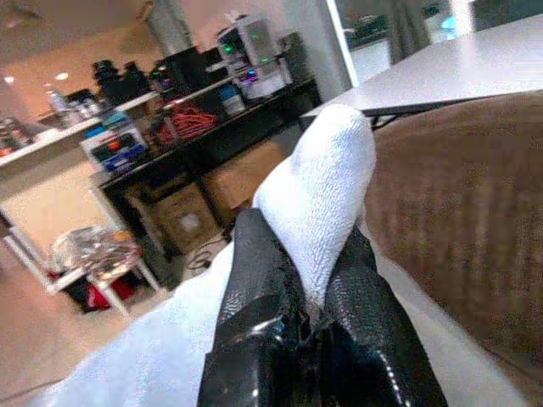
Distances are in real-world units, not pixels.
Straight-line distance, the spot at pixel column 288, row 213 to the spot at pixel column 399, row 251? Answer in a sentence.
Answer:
The segment joining the spot at pixel column 288, row 213 and the spot at pixel column 399, row 251 has a length of 612mm.
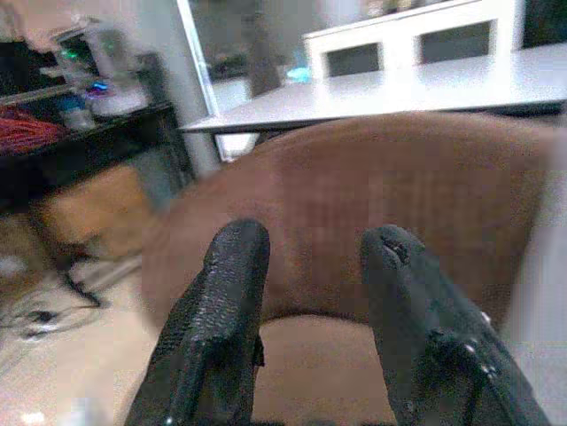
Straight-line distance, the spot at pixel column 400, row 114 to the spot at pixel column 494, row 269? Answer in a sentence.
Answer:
The segment joining the spot at pixel column 400, row 114 and the spot at pixel column 494, row 269 has a length of 333mm.
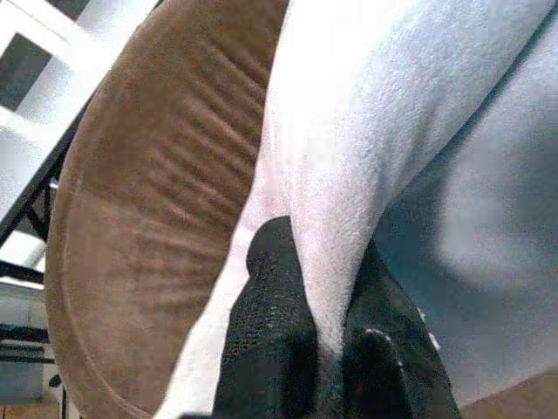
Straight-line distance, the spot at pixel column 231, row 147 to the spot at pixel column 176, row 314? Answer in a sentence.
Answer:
The segment joining the spot at pixel column 231, row 147 and the spot at pixel column 176, row 314 has a length of 275mm.
